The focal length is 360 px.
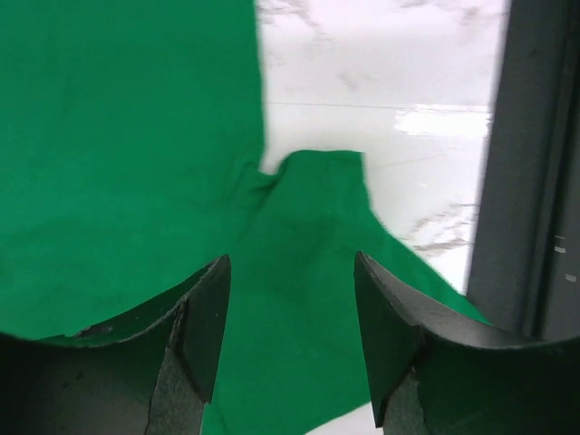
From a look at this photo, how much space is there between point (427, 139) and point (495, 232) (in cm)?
6.3

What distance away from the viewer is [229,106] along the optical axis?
227 millimetres

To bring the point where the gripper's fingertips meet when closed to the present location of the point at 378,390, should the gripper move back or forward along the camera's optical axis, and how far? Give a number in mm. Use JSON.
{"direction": "back", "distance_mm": 40}

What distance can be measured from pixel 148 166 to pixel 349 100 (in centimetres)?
14.2

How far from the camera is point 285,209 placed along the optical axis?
0.715ft

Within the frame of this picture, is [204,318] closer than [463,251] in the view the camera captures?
Yes

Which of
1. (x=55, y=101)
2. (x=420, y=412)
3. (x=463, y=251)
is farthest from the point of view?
(x=55, y=101)

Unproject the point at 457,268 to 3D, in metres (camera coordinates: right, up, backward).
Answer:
(0.090, -0.028, -0.196)

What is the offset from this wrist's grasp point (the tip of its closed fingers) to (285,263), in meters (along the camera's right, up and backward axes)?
(-0.004, -0.008, -0.069)

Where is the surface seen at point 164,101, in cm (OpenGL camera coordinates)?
(-8.9, 8.0, -24.0)

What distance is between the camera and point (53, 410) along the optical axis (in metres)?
0.046

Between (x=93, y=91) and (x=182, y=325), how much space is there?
0.784ft

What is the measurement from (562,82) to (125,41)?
0.271 metres

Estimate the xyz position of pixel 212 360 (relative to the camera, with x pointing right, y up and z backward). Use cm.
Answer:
(-2.7, -4.7, -11.7)

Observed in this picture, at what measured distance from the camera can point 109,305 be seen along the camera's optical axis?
25.7 centimetres

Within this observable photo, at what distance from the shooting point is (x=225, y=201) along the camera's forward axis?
0.750 ft

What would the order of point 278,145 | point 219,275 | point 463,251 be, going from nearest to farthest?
point 219,275, point 463,251, point 278,145

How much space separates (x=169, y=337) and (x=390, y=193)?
0.513 ft

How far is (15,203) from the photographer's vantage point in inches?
10.97

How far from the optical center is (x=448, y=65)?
0.635 feet

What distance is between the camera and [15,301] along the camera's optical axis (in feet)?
0.915

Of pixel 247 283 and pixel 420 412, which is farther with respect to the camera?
pixel 247 283

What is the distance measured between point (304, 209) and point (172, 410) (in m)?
0.147

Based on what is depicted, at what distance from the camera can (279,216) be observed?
0.219 metres

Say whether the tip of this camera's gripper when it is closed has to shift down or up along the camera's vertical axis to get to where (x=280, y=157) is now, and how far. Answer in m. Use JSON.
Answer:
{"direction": "up", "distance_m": 0.057}

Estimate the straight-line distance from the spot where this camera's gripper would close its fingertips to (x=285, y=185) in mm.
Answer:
79

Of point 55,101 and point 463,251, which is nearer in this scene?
point 463,251
